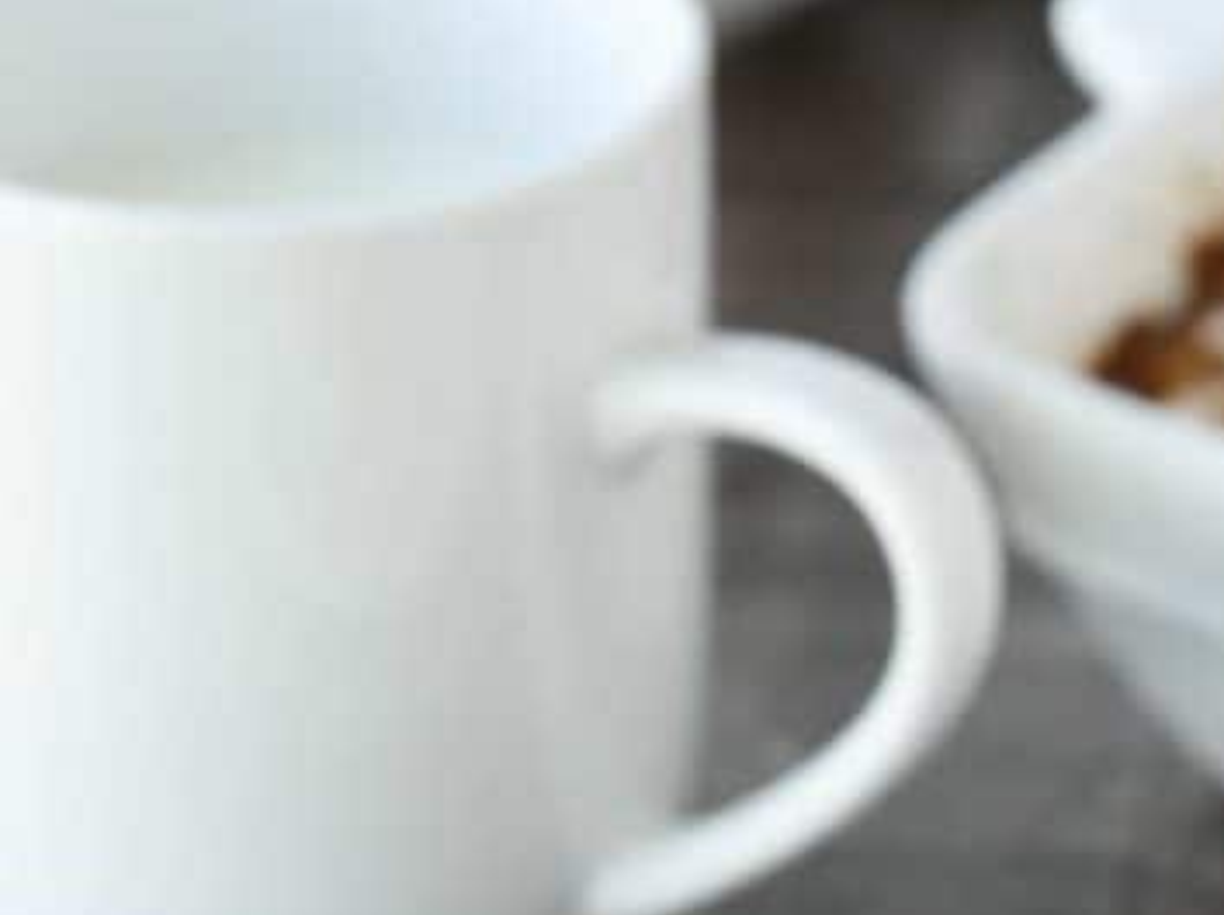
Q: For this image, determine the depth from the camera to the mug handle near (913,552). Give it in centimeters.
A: ~77.8 centimeters
